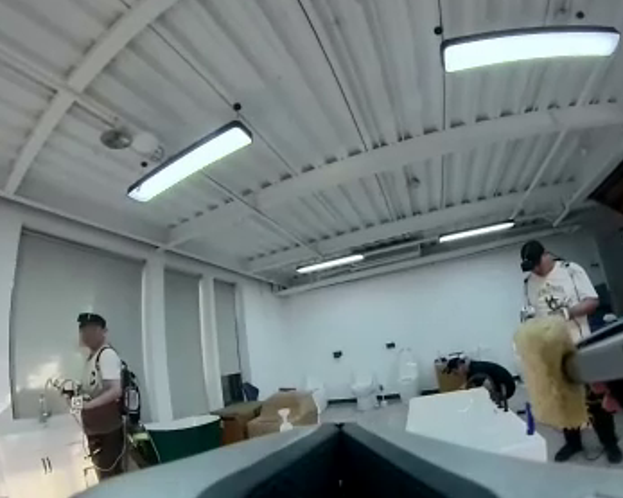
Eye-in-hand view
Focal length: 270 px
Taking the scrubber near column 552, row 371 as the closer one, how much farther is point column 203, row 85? Around 143 cm.
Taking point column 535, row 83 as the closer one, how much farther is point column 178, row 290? Around 197 cm.
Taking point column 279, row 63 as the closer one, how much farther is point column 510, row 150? Around 85 cm.
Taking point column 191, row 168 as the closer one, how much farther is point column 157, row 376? Around 89 cm.
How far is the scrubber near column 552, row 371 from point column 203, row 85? Around 202 cm.
